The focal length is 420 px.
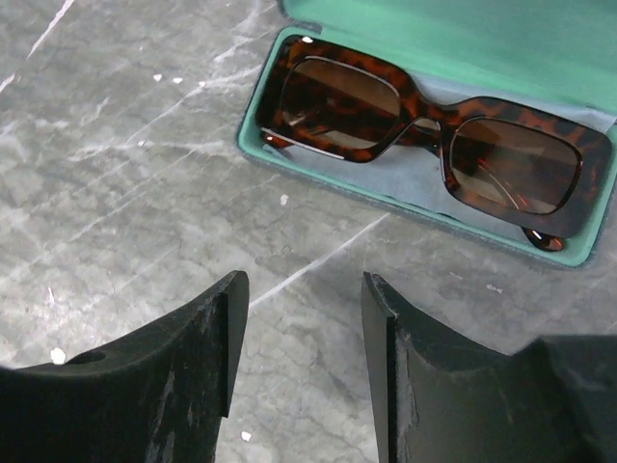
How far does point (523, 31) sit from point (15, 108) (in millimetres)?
248

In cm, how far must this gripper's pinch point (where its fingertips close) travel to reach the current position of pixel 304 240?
4.9

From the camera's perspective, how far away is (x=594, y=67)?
6.09 inches

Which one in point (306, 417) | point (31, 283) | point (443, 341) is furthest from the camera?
point (31, 283)

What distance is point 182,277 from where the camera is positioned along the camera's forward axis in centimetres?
20.1

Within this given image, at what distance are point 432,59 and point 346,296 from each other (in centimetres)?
11.3

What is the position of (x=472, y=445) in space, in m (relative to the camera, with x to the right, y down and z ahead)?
(0.020, 0.025, 0.049)

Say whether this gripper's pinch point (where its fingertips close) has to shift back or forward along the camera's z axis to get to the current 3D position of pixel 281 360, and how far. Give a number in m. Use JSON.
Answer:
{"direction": "forward", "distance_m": 0.041}

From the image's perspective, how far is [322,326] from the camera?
0.624 feet

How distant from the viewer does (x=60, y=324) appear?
204mm

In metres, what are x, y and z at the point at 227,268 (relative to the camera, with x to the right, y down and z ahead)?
(-0.038, 0.017, 0.199)

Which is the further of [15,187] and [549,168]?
[15,187]

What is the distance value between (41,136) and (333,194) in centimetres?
15.5

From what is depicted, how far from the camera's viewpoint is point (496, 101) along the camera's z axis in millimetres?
164

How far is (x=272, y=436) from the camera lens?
0.19 m

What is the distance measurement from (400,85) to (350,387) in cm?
13.1

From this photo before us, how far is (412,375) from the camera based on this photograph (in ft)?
0.22

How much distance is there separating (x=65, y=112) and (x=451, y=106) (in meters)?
0.19

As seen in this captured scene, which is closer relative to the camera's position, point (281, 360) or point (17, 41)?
point (281, 360)

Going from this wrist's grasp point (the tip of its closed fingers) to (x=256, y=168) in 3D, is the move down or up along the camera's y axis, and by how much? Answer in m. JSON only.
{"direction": "up", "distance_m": 0.049}

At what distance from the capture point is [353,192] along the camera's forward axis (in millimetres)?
184

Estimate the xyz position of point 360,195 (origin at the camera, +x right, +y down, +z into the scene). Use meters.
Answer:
(0.023, -0.016, 0.184)

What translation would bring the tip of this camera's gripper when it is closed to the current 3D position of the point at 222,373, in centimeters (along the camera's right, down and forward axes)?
(-2.1, 1.9, -3.9)

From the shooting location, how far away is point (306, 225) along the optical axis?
0.647ft

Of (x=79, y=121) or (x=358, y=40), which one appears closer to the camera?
(x=358, y=40)

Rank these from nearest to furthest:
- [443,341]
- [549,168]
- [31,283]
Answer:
[443,341] → [549,168] → [31,283]

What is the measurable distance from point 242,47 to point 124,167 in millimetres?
85
